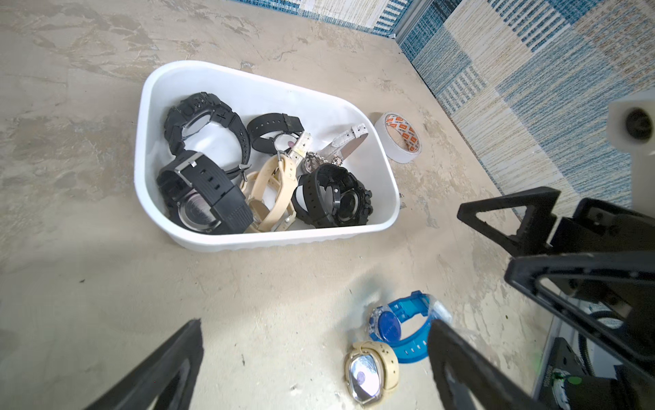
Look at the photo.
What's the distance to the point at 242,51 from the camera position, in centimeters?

I'd estimate 33.6 centimeters.

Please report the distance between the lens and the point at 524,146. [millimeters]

The point at 524,146 sits about 518 millimeters away.

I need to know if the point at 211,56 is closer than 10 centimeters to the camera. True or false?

False

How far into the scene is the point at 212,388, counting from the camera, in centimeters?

Looks like 16.7 centimeters.

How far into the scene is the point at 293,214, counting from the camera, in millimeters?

230 millimeters from the camera.

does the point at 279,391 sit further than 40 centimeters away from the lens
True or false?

False

